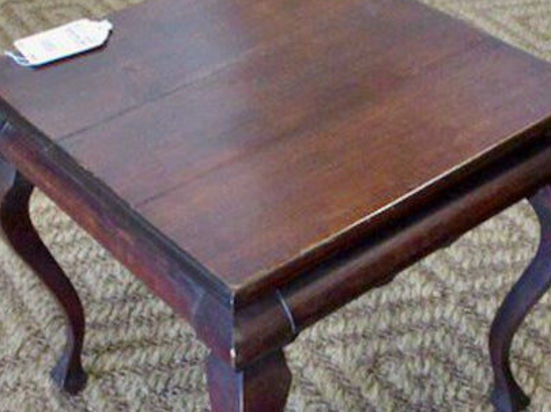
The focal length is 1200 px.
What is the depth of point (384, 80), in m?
0.90
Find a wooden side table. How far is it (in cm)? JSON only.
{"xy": [283, 174], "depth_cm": 82.2}
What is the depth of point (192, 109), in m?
0.88
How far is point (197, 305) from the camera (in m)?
0.79
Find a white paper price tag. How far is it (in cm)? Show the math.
Location: (60, 42)
Edge pixels: (10, 56), (113, 26)
Span in the image = sqrt((113 - 10)**2 + (56 - 26)**2) = 107 px
Actual span ~ 8.4 cm
Depth = focal length * actual span / span in the image = 1200 * 8.4 / 107 = 94.2 cm
